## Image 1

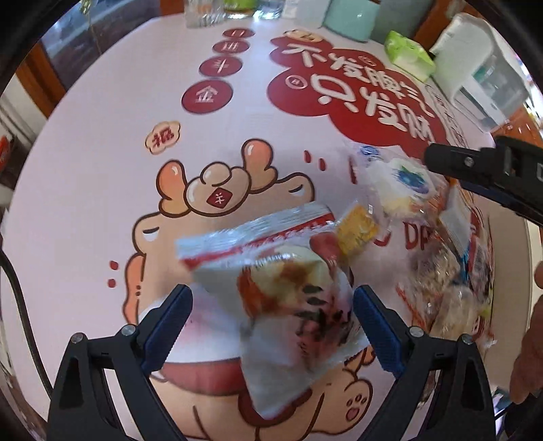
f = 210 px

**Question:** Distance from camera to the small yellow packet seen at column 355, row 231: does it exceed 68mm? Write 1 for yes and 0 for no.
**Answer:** 1

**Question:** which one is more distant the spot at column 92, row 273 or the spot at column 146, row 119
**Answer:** The spot at column 146, row 119.

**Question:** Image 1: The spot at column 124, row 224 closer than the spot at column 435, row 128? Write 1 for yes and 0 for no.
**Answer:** 1

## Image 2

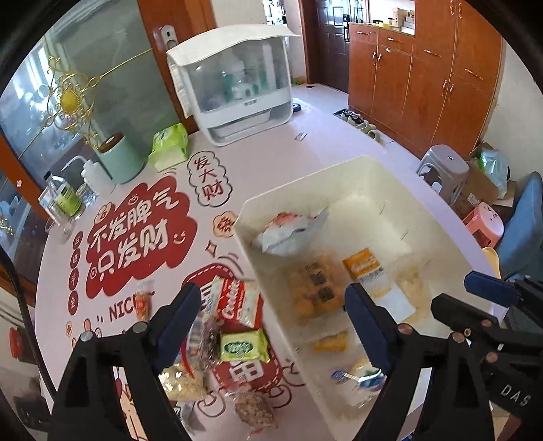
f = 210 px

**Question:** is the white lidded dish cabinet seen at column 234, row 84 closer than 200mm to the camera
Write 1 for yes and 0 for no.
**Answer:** 0

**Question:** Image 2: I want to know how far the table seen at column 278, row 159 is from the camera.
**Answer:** 446mm.

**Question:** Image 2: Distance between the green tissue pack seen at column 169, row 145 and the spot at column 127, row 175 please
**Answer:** 174mm.

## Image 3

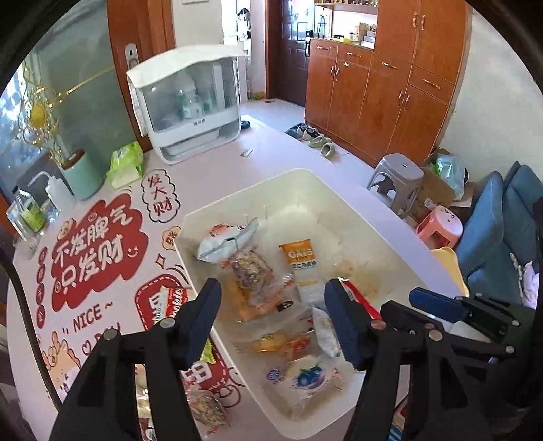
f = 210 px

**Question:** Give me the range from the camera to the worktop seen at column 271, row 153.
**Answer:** 529mm.

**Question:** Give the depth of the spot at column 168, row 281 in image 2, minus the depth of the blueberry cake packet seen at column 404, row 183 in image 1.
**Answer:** 181mm.

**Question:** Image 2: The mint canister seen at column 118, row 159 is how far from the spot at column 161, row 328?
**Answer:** 577mm.

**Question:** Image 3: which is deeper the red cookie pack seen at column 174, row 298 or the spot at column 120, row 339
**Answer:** The red cookie pack seen at column 174, row 298.

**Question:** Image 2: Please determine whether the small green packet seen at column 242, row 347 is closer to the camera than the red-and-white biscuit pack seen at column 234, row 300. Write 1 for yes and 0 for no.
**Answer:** 1

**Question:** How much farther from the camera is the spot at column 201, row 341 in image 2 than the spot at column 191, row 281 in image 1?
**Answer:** 75mm.

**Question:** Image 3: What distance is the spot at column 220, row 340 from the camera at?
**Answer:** 181mm.

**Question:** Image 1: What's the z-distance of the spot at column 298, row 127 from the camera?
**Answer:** 183mm.

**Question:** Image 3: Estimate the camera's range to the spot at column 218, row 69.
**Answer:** 390mm.

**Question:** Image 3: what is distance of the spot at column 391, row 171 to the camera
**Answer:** 1054mm.

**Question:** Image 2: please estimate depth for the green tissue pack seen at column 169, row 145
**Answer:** 452mm.

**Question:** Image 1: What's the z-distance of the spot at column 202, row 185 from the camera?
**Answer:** 155mm.

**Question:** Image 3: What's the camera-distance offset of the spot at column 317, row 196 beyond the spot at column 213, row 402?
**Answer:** 162mm.

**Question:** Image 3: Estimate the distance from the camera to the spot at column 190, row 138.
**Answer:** 481mm.

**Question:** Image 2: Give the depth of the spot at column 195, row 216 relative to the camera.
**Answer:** 386mm.

